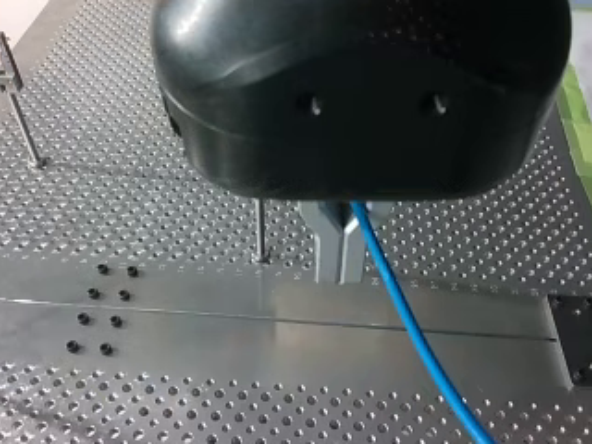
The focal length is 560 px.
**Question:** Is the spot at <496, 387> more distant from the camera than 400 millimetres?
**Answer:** yes

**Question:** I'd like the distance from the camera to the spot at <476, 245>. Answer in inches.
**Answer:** I'd estimate 24.1 inches.

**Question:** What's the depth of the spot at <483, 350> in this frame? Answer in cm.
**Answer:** Estimated at 52.1 centimetres.

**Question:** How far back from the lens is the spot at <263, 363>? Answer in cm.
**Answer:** I'd estimate 50.6 centimetres.

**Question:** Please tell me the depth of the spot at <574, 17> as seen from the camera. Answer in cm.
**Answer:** 97.3 centimetres or so.

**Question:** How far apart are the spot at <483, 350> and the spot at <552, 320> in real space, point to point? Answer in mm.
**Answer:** That's roughly 79 millimetres.

